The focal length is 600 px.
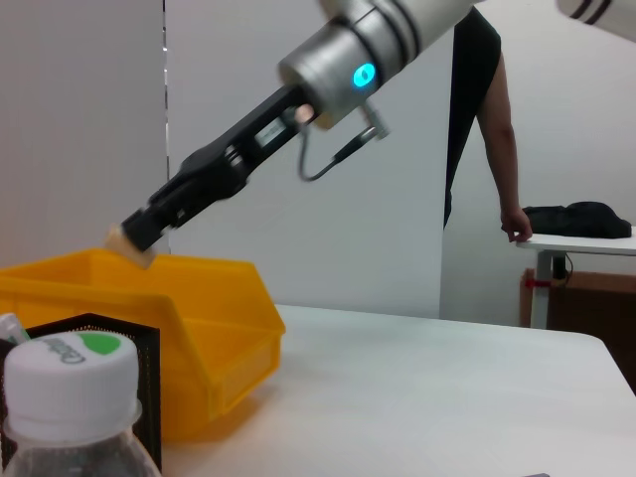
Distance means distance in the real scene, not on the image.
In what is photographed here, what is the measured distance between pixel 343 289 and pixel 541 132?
1.94 meters

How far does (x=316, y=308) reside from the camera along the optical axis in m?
0.88

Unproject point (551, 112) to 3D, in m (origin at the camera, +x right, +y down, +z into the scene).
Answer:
(0.975, -0.524, 2.486)

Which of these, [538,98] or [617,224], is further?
[538,98]

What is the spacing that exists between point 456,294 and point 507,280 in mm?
232

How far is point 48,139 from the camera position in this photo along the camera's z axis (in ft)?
2.11

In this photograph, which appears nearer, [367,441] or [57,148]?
[367,441]

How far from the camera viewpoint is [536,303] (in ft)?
7.47

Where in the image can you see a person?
(487,108)

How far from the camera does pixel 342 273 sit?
0.87m

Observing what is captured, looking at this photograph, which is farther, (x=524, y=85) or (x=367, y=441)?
(x=524, y=85)

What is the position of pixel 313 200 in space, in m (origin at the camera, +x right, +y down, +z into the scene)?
(0.003, -0.059, 0.860)

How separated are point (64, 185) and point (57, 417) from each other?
581 millimetres

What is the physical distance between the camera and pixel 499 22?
8.116 feet

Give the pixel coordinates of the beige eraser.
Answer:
[130,246]

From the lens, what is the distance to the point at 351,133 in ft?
2.73

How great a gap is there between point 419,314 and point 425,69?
0.33 meters

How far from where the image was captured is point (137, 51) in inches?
31.50

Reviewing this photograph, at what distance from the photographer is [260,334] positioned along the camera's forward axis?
1.823 ft
